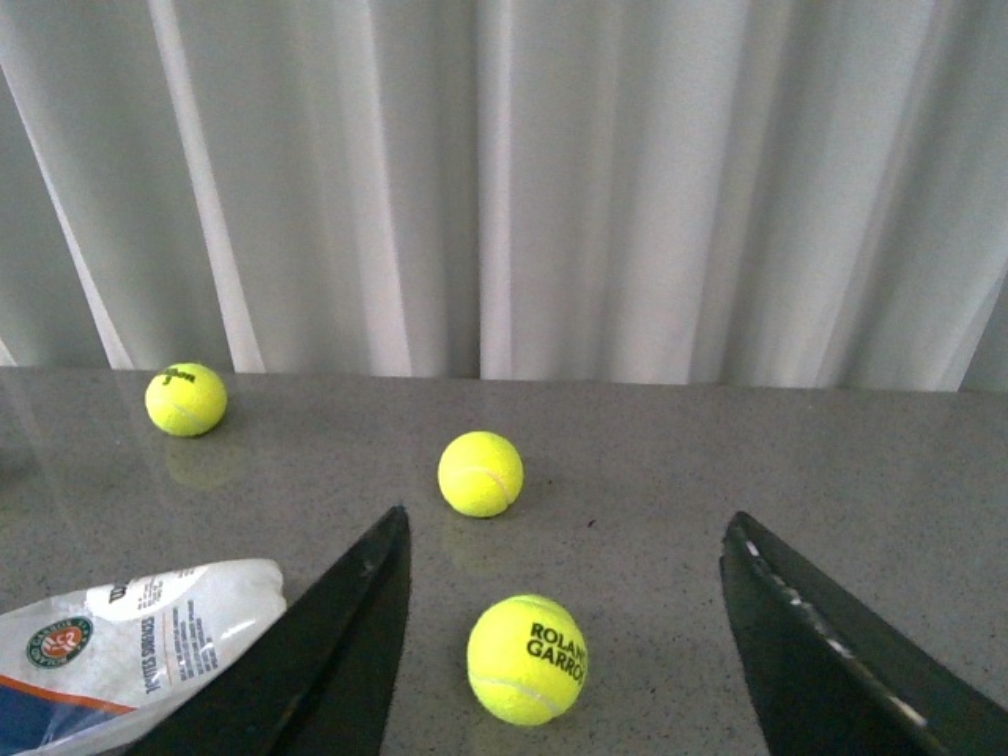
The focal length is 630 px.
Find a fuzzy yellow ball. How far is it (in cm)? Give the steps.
Pixel: (481, 473)
Opposite edges: (450, 504), (511, 442)
Span in pixels = sqrt((511 - 450)^2 + (504 - 442)^2) = 87 px
Actual span ≈ 6.7 cm
Depth = focal length * actual span / span in pixels = 630 * 6.7 / 87 = 48.5 cm
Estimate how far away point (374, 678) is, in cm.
8.1
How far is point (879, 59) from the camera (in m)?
0.52
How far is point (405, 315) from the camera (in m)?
0.66
